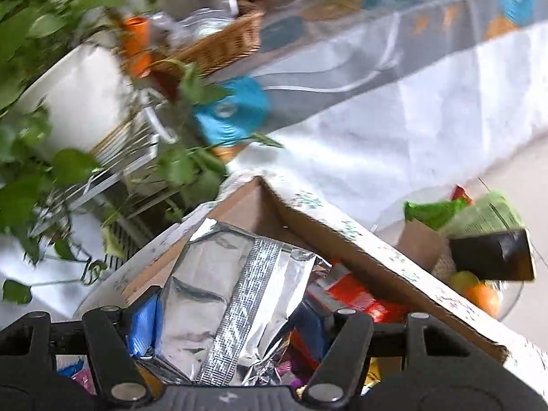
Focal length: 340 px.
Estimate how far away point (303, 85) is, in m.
0.42
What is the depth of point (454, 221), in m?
0.42
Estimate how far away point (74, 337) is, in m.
0.08
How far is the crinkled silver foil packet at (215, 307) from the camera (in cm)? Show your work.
Physical size ≈ 4.9 cm
Edges: (165, 285), (284, 337)
Size in the image = √((284 − 165)² + (337 − 285)²) = 130 px
Distance from the camera = focal length × physical size ÷ size in the image = 340 × 4.9 ÷ 130 = 12.8 cm
